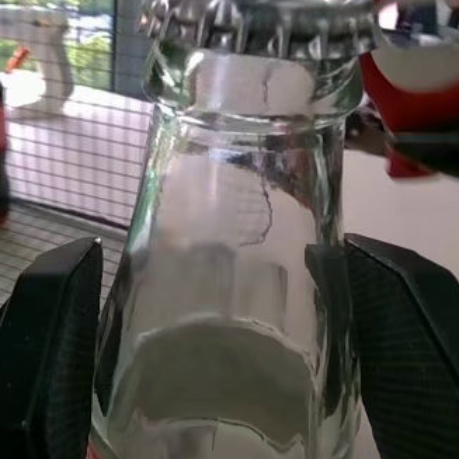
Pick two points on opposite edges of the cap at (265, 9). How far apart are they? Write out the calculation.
True size ≈ 3.3 cm
Edge pixels: (143, 2), (374, 16)
Apparent size = √((374 - 143)² + (16 - 2)²) = 231 px
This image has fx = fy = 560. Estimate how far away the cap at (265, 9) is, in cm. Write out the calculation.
Depth = focal length · true size / apparent size = 560 · 3.3 / 231 = 8.0 cm
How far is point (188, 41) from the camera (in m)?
0.078
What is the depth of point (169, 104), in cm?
8.5
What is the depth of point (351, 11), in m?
0.076
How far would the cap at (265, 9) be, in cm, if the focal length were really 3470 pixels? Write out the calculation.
Depth = focal length · true size / apparent size = 3470 · 3.3 / 231 = 49.6 cm
